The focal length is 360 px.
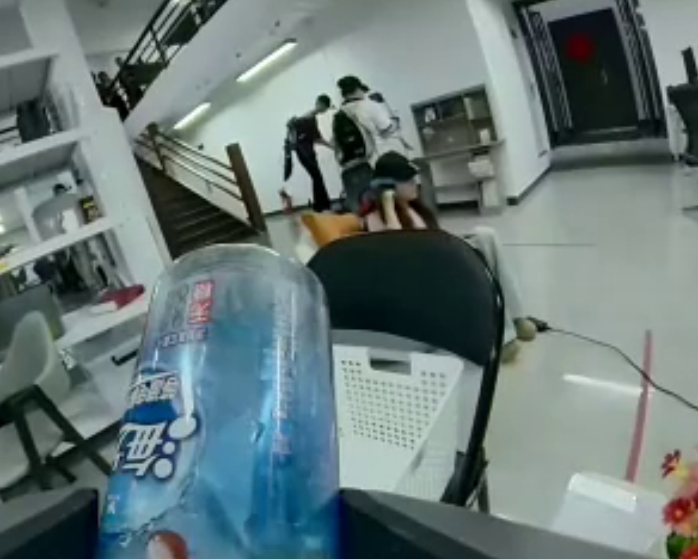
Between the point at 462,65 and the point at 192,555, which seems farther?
the point at 462,65

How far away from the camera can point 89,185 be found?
59.66 inches

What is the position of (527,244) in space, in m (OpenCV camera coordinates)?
(1.353, -0.268, 2.829)

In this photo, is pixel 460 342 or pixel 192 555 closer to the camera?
pixel 192 555

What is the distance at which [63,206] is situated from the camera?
4.144 feet

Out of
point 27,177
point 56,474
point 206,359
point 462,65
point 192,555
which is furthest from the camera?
point 462,65

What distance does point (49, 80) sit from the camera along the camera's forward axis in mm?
1284

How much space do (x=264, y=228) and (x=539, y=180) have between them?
3691 millimetres

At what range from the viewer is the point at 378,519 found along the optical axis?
71mm

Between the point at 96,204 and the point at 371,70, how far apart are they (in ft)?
12.538

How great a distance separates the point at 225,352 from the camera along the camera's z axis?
8.4 cm

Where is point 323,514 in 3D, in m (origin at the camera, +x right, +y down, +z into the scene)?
(-0.003, 0.054, 0.075)

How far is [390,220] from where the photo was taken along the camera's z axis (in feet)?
5.765

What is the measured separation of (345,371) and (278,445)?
0.605 m

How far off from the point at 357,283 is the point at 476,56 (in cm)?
398.5

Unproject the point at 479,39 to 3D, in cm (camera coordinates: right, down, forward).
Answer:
(147.2, -242.9, 357.6)

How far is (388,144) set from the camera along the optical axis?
2948 mm

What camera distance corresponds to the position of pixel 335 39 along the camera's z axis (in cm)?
433.1

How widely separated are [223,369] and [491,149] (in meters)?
4.324

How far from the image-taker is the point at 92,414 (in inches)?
51.36

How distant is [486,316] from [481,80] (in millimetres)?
4003

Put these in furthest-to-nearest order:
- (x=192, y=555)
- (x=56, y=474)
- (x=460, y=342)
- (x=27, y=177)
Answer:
(x=27, y=177), (x=56, y=474), (x=460, y=342), (x=192, y=555)
